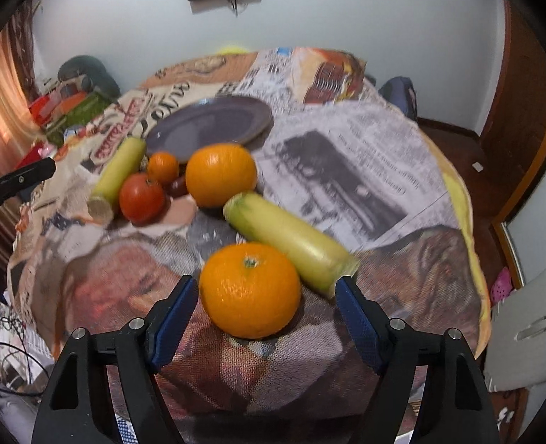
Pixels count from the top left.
Checking: how far is the plate @ x=208, y=128 from my camera right now? In cm, please. 29.6 cm
How far away from the viewer does the large orange @ x=250, y=289 sit? In cm, please. 11.2 cm
The plate @ x=208, y=128 is how far from the large orange @ x=250, y=289? In cm, please. 26.7 cm
Let me know the depth of the spot at x=394, y=382. In cm, please. 4.4 cm
What distance is there between the spot at x=249, y=270 and the spot at x=328, y=225? In cm, please. 9.4 cm
What distance is the spot at x=249, y=270 from the camera at? In cm, please. 11.8 cm
Does the spot at x=323, y=39 appear closer to the camera than the spot at x=333, y=93 in this picture? no
